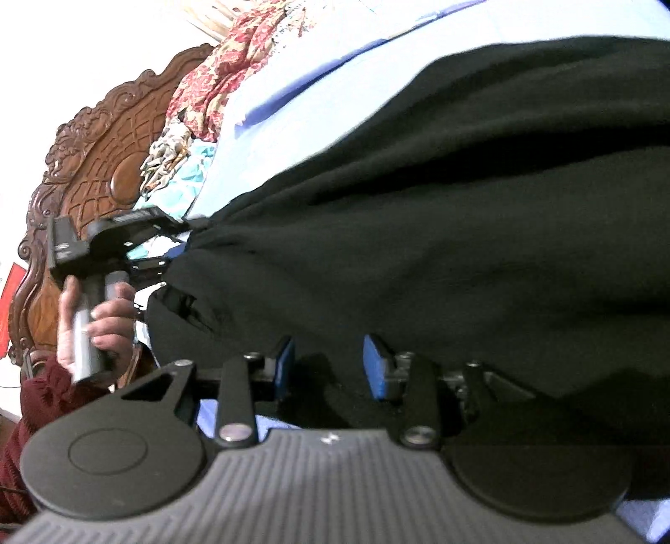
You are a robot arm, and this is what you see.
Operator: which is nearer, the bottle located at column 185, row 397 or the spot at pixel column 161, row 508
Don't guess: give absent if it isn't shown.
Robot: absent
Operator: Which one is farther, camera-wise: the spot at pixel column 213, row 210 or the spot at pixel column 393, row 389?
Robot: The spot at pixel column 213, row 210 is more distant.
